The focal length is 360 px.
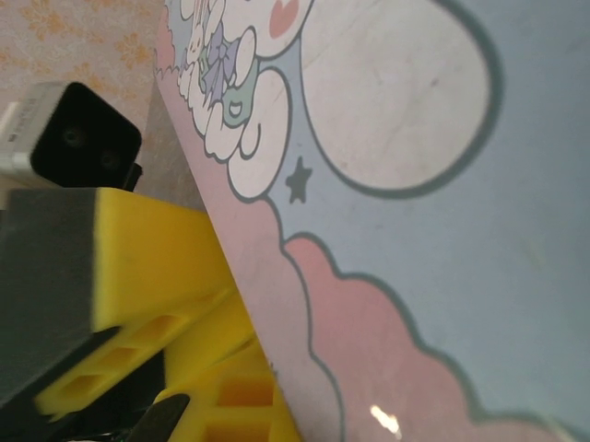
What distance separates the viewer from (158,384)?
0.410 ft

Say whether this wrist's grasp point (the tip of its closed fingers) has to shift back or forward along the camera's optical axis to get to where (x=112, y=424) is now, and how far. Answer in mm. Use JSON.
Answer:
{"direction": "forward", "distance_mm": 28}

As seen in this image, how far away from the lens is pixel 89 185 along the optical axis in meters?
0.15

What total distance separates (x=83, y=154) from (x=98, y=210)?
3.15 inches

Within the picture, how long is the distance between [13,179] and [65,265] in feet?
0.26

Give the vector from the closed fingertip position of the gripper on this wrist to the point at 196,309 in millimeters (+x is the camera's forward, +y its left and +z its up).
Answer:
(-6, 25, 13)

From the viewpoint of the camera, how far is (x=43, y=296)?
0.253 feet

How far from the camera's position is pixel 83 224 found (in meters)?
0.08

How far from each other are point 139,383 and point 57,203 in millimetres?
74

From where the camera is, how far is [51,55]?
1.786 ft

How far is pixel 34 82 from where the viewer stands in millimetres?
538

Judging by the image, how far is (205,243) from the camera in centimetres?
9.1

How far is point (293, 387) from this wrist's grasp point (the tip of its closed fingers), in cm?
3.3

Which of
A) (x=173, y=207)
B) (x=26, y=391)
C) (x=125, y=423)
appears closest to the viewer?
(x=26, y=391)

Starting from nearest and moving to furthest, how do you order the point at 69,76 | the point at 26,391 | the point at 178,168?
the point at 26,391
the point at 178,168
the point at 69,76

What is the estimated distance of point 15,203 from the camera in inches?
3.61

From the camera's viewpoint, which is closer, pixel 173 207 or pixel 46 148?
pixel 173 207

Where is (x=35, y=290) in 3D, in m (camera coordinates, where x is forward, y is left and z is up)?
(0.078, 0.058, -0.016)

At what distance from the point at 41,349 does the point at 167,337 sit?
0.03 meters

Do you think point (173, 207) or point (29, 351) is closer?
point (29, 351)

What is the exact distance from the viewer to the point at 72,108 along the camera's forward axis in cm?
14.0

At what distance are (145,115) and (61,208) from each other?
603 mm

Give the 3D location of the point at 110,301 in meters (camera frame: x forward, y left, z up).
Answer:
(0.073, 0.038, -0.017)

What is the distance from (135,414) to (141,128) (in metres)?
0.58

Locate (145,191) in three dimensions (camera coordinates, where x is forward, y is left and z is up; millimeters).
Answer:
(520, 222, 39)

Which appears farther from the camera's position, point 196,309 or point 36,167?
point 36,167

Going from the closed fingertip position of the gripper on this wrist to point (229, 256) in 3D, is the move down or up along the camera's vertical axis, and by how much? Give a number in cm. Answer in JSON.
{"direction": "up", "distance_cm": 2.6}
